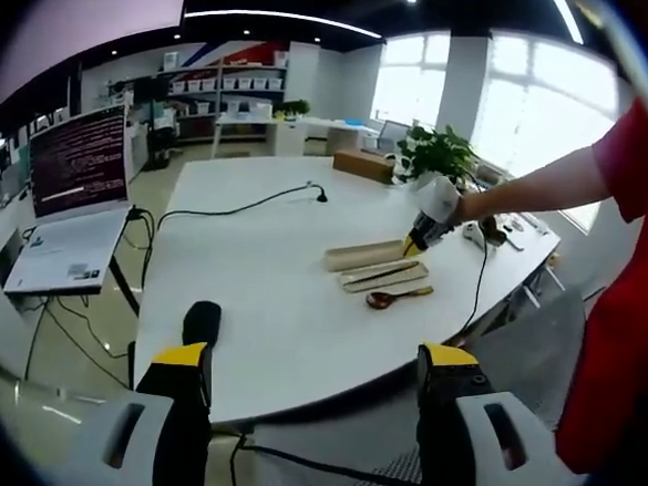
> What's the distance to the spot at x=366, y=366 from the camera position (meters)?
It's roughly 0.340 meters from the lens.
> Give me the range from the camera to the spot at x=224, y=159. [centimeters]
111.2 centimeters.
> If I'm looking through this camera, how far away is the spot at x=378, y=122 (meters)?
I'd say 4.102 meters.
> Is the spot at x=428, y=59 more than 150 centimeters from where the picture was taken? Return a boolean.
True
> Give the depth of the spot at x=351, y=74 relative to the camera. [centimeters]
459.2 centimeters or so.
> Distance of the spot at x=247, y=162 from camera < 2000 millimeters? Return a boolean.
True
